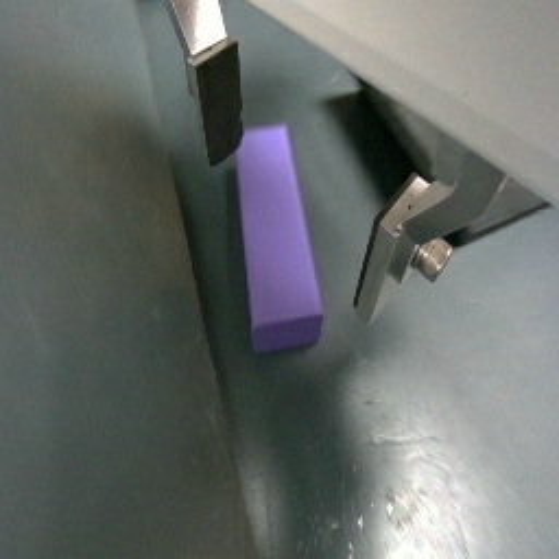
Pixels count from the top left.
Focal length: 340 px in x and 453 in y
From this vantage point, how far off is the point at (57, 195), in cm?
13.7 cm
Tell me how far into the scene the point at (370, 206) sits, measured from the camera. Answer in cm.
20.5 cm
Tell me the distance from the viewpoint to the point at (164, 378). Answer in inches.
5.1 in
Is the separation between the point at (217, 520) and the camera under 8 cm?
no
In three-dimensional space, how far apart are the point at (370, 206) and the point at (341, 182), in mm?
22 mm
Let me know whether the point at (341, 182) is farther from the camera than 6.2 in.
yes
